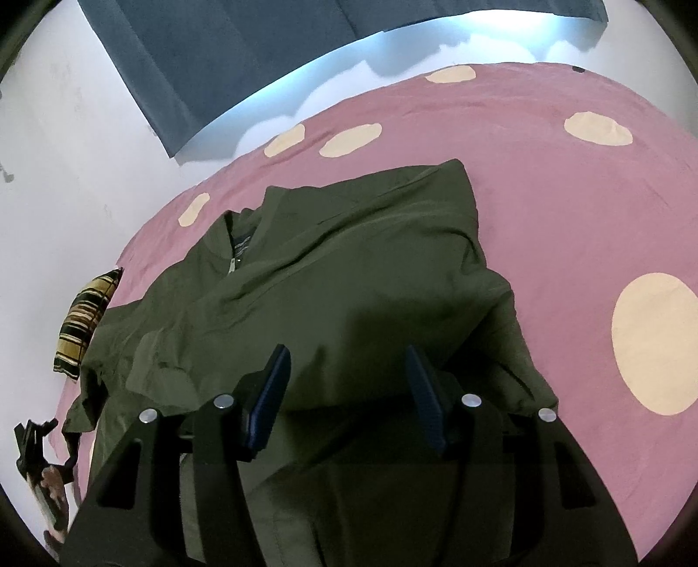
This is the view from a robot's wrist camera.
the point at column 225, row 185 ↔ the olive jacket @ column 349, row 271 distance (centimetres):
47.1
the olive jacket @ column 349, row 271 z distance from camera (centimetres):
18.3
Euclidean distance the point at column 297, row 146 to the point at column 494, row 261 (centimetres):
42.2
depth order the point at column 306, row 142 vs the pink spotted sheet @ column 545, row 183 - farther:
point at column 306, row 142
